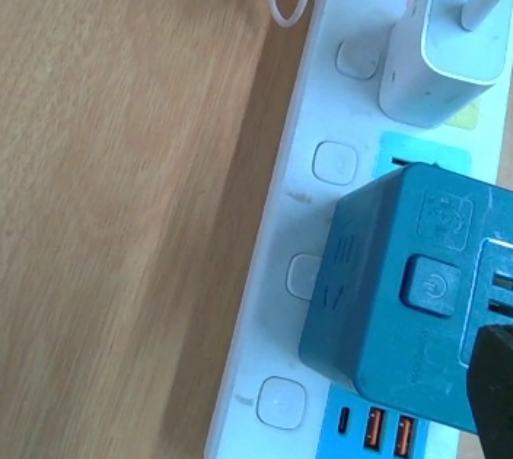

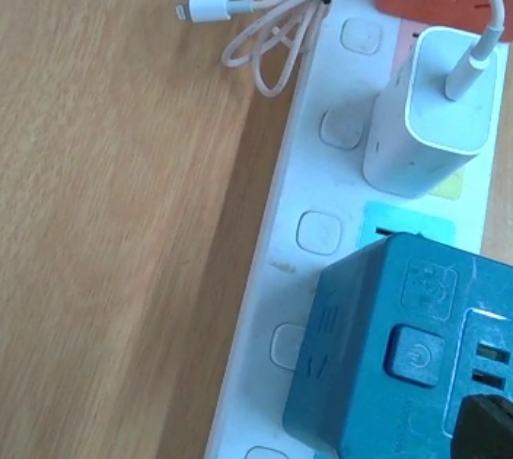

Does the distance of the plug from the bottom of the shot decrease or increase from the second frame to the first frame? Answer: increase
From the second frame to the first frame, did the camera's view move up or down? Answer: down
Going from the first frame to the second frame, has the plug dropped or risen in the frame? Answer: dropped
